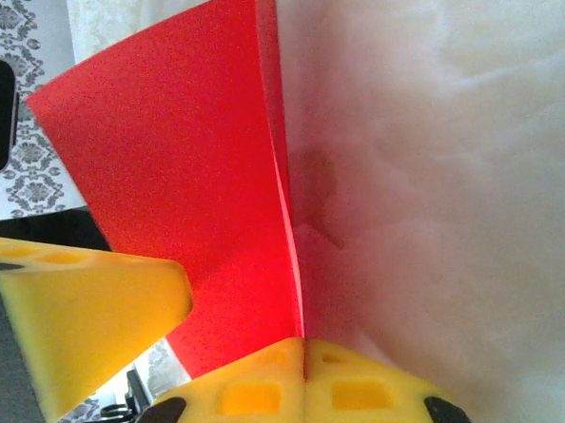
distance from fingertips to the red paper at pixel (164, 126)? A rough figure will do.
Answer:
9 cm
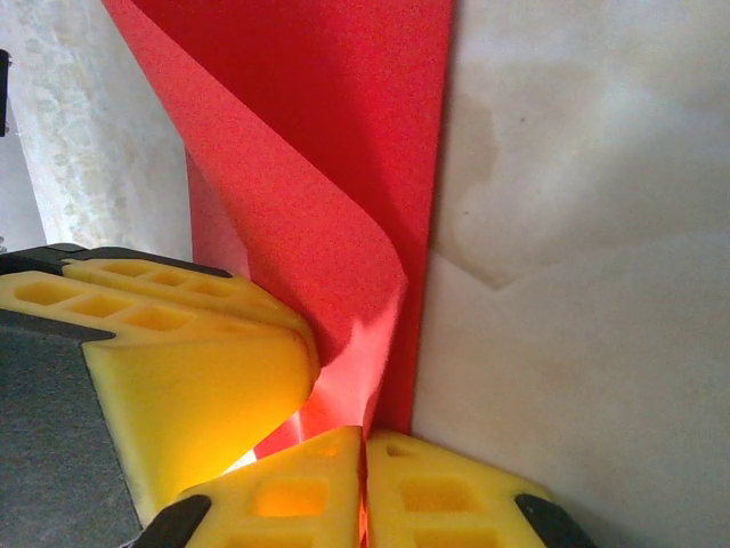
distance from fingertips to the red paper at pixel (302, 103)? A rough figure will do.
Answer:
7 cm
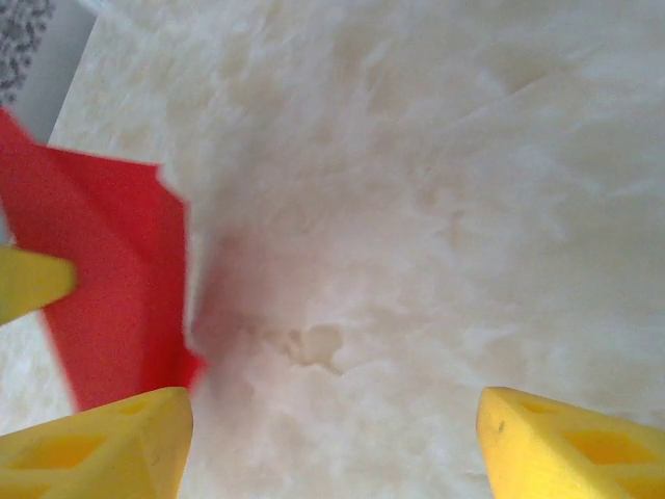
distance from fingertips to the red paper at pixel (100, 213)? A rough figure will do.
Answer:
18 cm
